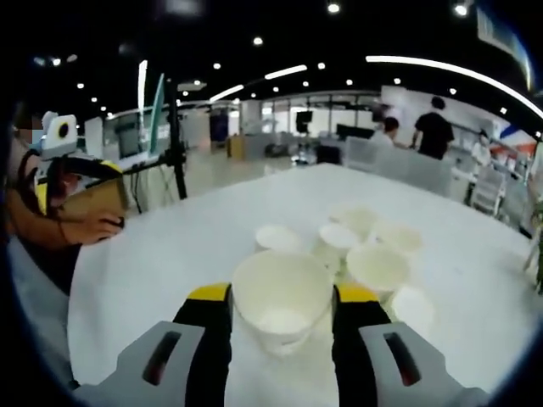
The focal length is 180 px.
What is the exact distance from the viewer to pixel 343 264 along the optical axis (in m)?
0.193

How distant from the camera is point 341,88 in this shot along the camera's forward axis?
15.058 feet

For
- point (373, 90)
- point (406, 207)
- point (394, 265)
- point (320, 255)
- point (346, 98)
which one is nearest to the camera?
point (394, 265)

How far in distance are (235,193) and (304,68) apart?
13.690 feet

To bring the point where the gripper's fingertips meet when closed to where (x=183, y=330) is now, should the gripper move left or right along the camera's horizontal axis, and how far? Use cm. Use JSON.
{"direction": "left", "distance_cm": 5.4}

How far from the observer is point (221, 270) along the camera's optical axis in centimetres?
26.0

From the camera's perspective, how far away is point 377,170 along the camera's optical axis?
873 mm

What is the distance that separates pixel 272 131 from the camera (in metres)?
5.632

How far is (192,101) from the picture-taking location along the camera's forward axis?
16.213 ft

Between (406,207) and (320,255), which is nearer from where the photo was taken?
(320,255)

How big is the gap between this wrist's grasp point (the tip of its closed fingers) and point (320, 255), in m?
0.089

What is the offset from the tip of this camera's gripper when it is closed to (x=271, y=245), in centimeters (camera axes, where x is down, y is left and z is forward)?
(-1.3, 2.2, 6.6)

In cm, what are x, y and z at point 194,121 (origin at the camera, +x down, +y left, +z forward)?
(-296.5, 298.9, 525.7)

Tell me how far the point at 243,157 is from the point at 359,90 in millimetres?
4180

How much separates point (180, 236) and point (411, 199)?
0.747 meters

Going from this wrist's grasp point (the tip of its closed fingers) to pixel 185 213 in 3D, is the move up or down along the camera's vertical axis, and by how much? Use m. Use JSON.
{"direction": "up", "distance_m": 0.038}

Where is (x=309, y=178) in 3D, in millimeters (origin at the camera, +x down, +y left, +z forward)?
(-118, -118, 737)

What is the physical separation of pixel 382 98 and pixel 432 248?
16.855 ft

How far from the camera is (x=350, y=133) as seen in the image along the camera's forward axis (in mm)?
4535

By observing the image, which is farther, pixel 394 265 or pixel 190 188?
pixel 190 188

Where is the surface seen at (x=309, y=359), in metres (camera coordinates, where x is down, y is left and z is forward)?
(0.159, -0.030, 0.135)

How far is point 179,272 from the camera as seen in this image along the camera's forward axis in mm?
244

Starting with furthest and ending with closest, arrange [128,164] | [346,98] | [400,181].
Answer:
1. [346,98]
2. [400,181]
3. [128,164]

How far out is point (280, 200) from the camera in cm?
52.1

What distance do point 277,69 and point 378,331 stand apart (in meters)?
5.106

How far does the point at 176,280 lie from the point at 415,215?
0.608 meters

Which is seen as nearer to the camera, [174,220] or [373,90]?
[174,220]
